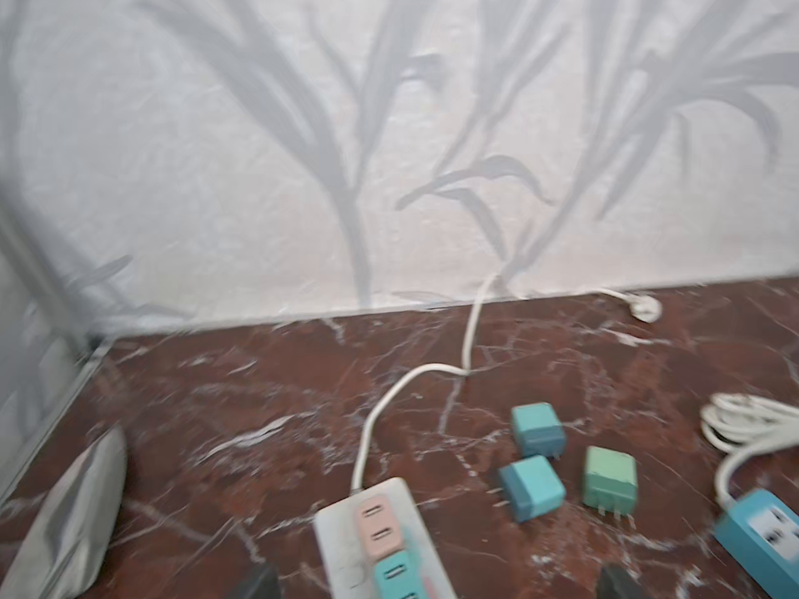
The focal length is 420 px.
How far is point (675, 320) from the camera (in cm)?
57.4
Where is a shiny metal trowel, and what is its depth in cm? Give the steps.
Position in the image: (56, 566)
Edges: (13, 560), (80, 593)
Span in the image = sqrt((80 - 13)^2 + (593 - 560)^2) = 75 px
Real span: about 5.9 cm
Distance = focal length * real span / span in the image = 420 * 5.9 / 75 = 33.0 cm
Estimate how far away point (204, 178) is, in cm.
51.0
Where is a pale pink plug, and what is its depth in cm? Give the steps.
Position in the image: (379, 530)
Edges: (365, 501), (389, 554)
Span in the image = sqrt((389 - 365)^2 + (554 - 501)^2) = 58 px
Real span: about 3.9 cm
Distance = focal length * real span / span in the image = 420 * 3.9 / 58 = 28.2 cm
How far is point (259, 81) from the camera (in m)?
0.460
